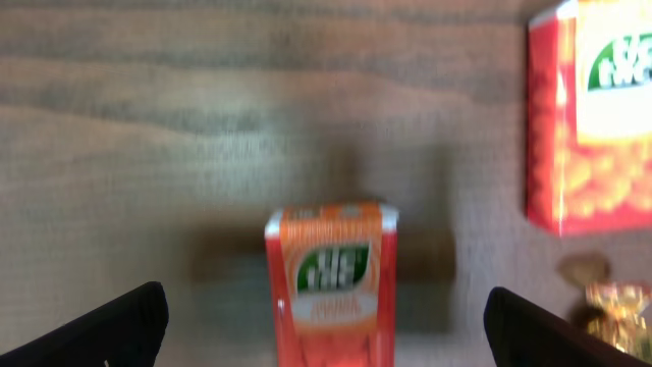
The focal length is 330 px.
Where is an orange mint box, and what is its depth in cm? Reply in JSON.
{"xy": [331, 241], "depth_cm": 9.2}
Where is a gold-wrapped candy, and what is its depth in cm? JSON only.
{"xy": [621, 299], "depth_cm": 10.2}
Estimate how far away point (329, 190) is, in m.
0.107
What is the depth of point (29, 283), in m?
0.113
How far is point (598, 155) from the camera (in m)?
0.091
